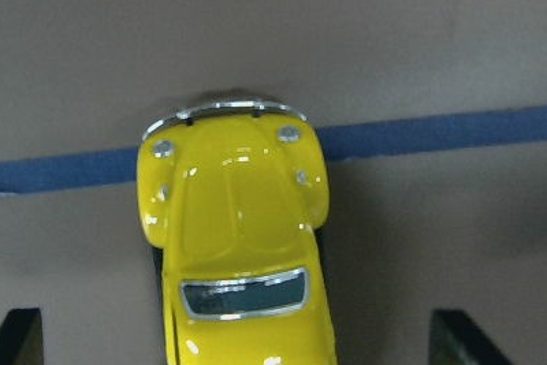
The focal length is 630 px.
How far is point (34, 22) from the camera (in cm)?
17.3
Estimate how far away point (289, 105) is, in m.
0.176
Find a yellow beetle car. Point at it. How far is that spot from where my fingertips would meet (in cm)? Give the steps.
Where the fingertips would meet: pixel (232, 324), depth ≈ 16.0 cm
Yellow beetle car: pixel (231, 179), depth ≈ 15.1 cm
Ahead = object depth - fingertip depth = 15.1 - 16.0 = -0.9 cm
Right of the fingertips ≈ -0.1 cm
Down from the fingertips ≈ -3.8 cm
Total distance = sqrt(ahead^2 + right^2 + down^2) = sqrt((-0.9)^2 + (-0.1)^2 + (-3.8)^2) = 3.9 cm
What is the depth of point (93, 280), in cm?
18.3
